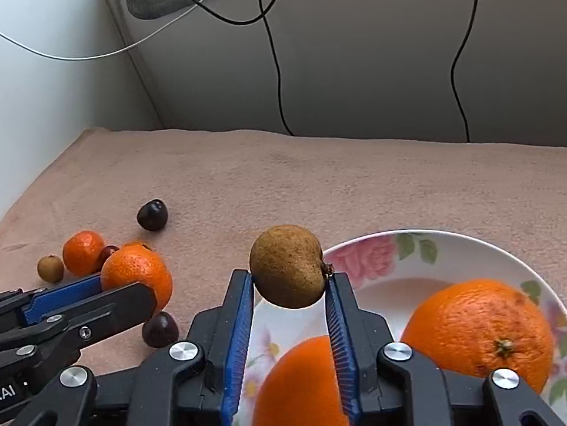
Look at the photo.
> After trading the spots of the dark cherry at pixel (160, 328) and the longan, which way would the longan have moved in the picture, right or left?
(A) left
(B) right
(A) left
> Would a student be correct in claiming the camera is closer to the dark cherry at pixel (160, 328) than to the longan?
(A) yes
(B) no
(B) no
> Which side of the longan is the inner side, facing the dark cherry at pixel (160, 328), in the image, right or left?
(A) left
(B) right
(A) left
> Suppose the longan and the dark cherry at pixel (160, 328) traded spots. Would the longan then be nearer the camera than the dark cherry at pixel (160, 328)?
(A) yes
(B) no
(B) no
